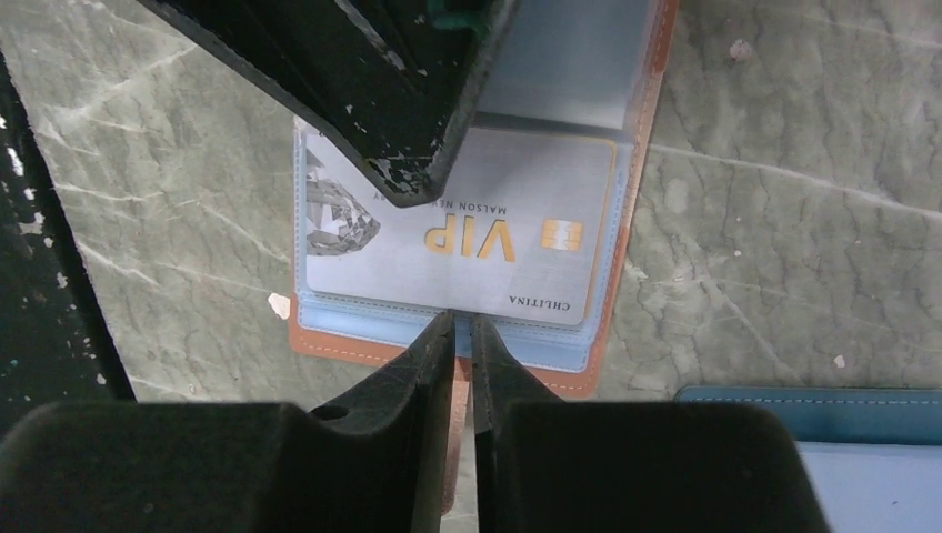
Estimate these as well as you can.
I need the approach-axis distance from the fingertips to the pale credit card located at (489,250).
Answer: 1.5 cm
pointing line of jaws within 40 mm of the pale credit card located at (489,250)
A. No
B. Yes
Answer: B.
